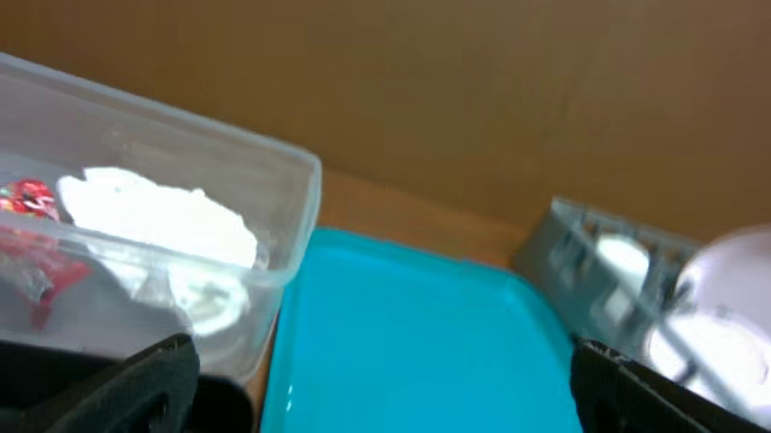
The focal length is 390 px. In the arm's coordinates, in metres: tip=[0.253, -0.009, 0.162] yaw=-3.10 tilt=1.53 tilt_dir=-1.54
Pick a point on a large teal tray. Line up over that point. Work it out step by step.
Large teal tray: pixel (424, 344)
Spot straight below the gripper: below the picture
Error right in the picture ≈ 0.102 m
Error up in the picture ≈ 0.188 m
Picture right, in the arm's axes = (cos(yaw), sin(yaw)) = (cos(-3.10), sin(-3.10)) = (-0.999, -0.042)
Picture up, in the arm's axes = (-sin(yaw), cos(yaw)) = (0.042, -0.999)
Move = error right · picture right + error up · picture up = 0.102 · (-0.999, -0.042) + 0.188 · (0.042, -0.999) = (-0.094, -0.192) m
Goal = tip + move = (0.253, -0.009) + (-0.094, -0.192) = (0.159, -0.201) m
Length of the move = √((-0.094)² + (-0.192)²) = 0.214 m
Lined up before moving (within 0.02 m)? 0.214 ≥ 0.02, so no
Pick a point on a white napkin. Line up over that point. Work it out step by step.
White napkin: pixel (118, 205)
Spot straight below the gripper: below the picture
Error right in the picture ≈ -0.168 m
Error up in the picture ≈ 0.192 m
Picture right, in the arm's axes = (cos(yaw), sin(yaw)) = (cos(-3.10), sin(-3.10)) = (-0.999, -0.042)
Picture up, in the arm's axes = (-sin(yaw), cos(yaw)) = (0.042, -0.999)
Move = error right · picture right + error up · picture up = -0.168 · (-0.999, -0.042) + 0.192 · (0.042, -0.999) = (0.176, -0.185) m
Goal = tip + move = (0.253, -0.009) + (0.176, -0.185) = (0.429, -0.194) m
Length of the move = √(0.176² + (-0.185)²) = 0.255 m
Lined up before moving (within 0.02 m)? 0.255 ≥ 0.02, so no
